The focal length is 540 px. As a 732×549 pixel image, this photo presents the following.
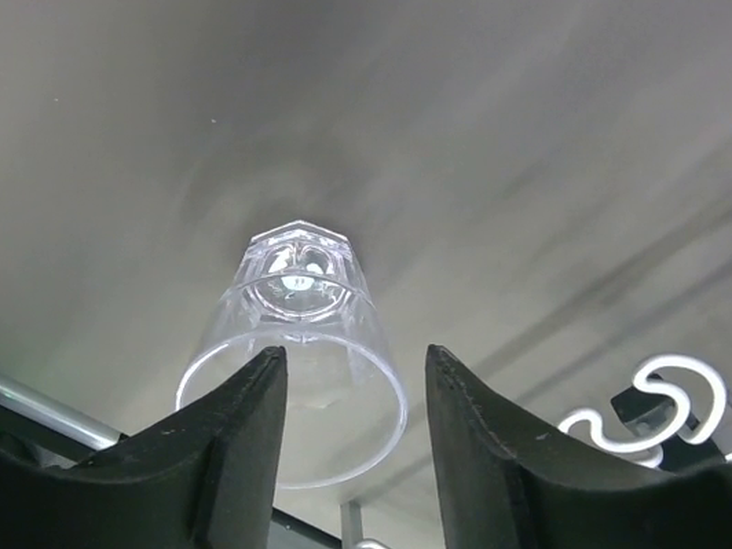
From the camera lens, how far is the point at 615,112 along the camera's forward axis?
17.8 cm

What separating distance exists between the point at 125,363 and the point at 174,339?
26 mm

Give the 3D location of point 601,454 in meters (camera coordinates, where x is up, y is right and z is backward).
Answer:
(-0.026, 0.034, -0.078)

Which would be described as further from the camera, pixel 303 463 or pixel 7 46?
pixel 303 463

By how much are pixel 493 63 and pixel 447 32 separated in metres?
0.017

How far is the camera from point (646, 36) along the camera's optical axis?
0.166m

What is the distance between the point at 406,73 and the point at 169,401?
17.0 centimetres

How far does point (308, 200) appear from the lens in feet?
0.617

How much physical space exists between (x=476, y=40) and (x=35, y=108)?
0.138 m

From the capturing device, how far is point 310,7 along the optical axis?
156 mm

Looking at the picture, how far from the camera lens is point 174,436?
8.4 centimetres

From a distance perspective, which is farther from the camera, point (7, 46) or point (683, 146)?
point (683, 146)

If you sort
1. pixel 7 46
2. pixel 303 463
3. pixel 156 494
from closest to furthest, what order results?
1. pixel 156 494
2. pixel 7 46
3. pixel 303 463

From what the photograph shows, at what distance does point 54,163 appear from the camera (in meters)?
0.175

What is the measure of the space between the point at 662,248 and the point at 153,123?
190 mm

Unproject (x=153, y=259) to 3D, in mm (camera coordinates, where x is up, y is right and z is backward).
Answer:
(6, -79, -197)

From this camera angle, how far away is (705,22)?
0.541 ft

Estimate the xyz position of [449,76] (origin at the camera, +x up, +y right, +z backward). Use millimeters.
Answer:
(61, 26, -169)

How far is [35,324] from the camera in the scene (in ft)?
0.686

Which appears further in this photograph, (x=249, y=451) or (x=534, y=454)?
(x=249, y=451)

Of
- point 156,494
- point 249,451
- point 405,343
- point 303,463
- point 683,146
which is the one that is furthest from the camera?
point 303,463

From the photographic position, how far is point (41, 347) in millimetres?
216

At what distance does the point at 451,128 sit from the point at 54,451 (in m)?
0.224
